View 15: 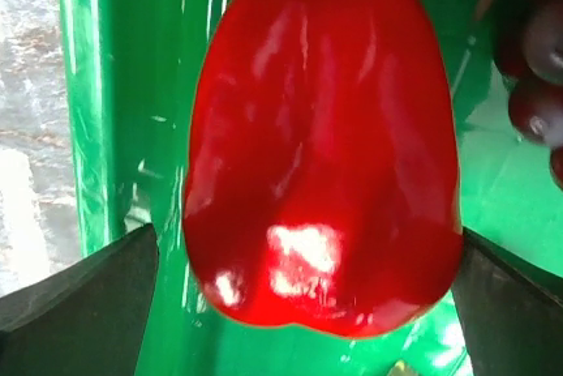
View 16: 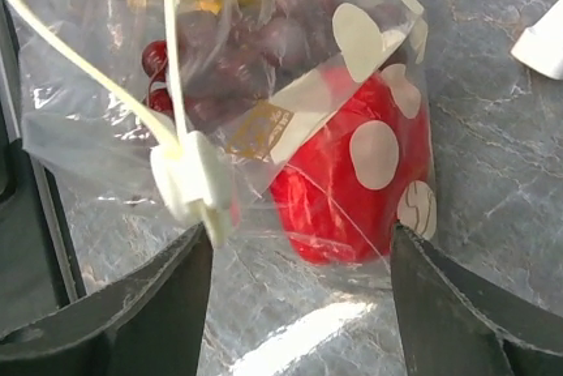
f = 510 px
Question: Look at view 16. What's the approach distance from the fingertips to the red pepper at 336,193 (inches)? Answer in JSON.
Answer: {"value_in": 2.0}

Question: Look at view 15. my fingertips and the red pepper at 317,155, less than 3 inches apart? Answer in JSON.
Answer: {"value": true}

